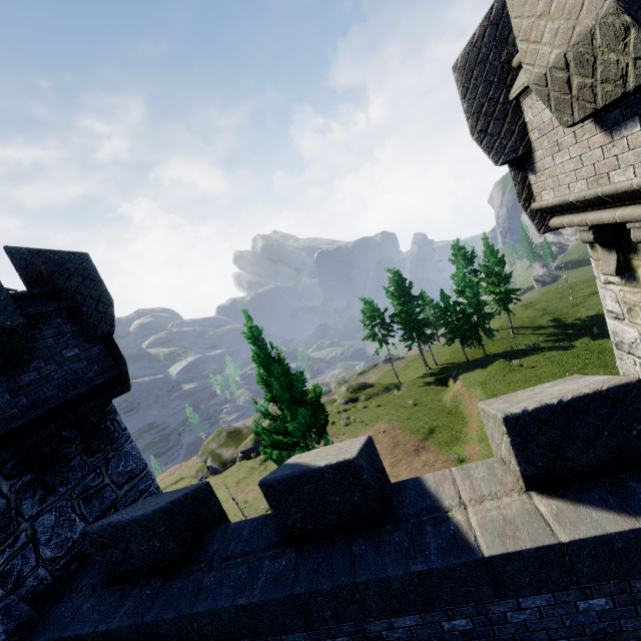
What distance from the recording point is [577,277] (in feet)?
238

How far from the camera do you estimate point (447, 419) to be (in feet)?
95.3

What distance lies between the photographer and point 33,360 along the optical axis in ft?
18.6

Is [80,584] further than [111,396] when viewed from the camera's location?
No

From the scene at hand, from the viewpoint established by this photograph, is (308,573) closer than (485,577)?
No

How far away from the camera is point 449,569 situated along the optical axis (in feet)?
10.6

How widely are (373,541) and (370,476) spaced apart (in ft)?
2.28

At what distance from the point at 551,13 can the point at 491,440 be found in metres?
4.85

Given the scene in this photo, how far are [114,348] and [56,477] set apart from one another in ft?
8.75

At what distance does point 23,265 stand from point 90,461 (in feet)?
13.5

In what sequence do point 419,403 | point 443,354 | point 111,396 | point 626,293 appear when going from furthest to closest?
1. point 443,354
2. point 419,403
3. point 111,396
4. point 626,293

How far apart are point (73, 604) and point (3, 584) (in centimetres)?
104

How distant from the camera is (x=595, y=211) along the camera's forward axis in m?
4.33

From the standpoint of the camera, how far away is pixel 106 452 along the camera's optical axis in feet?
22.4

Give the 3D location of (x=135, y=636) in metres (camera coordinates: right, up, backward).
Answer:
(-2.35, -4.02, -4.07)

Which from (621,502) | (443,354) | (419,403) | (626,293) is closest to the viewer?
(621,502)

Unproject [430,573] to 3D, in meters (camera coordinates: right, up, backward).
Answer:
(1.12, -2.57, -3.26)

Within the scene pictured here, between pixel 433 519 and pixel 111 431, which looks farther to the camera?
pixel 111 431

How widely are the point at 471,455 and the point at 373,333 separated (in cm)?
1952

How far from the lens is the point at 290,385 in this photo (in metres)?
10.8

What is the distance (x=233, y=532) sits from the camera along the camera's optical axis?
4.86 m

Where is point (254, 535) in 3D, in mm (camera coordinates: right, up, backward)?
(-947, -3103, -4629)

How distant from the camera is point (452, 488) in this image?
4047mm
